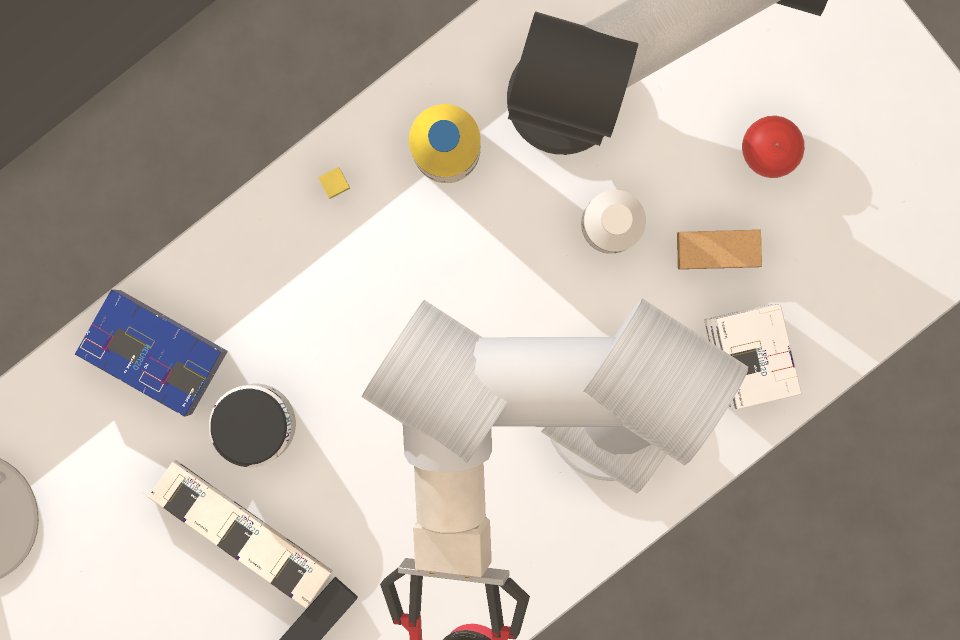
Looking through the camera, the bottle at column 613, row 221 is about 2.82 m away.
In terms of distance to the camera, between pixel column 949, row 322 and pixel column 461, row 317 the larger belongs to pixel column 949, row 322.
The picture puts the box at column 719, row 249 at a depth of 2.92 m.
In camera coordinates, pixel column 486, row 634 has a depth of 2.71 m.
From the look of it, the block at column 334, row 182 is 2.93 m from the camera.
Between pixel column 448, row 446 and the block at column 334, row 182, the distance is 0.48 m.
